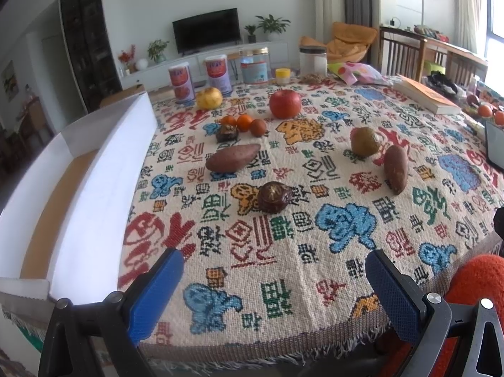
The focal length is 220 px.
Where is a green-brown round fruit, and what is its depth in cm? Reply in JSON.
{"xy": [365, 140], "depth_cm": 30.3}
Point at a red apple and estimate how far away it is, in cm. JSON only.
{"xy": [284, 104], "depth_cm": 40.3}
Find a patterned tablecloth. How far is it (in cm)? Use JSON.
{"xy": [311, 236], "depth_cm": 23.2}
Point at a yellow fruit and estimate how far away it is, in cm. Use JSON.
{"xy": [209, 98], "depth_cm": 48.3}
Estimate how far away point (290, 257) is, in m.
0.21
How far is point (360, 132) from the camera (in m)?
0.31
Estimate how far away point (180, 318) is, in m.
0.17
